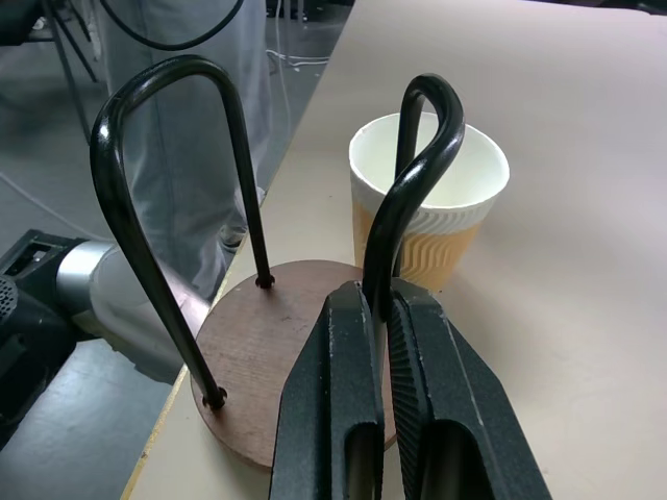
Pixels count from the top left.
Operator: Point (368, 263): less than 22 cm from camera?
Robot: yes
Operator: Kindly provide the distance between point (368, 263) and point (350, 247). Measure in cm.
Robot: Estimated: 17.4 cm.
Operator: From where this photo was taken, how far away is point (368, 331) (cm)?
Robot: It's 7.3 cm away.
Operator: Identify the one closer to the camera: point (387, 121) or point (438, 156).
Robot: Point (438, 156) sits closer.
